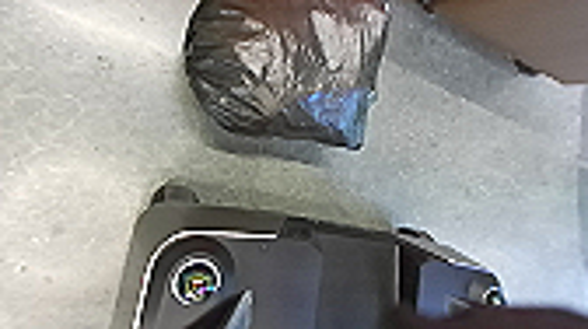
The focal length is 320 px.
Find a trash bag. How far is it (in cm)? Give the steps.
Position in the image: (281, 71)
Edge pixels: (188, 50), (376, 76)
Apparent size = sqrt((376 - 188)**2 + (76 - 50)**2) = 190 px
Real size ~ 31.4 cm
Depth = focal length * real size / apparent size = 320 * 31.4 / 190 = 52.9 cm
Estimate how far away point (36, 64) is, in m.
0.548
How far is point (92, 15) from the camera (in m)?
0.576
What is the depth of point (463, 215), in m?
1.008
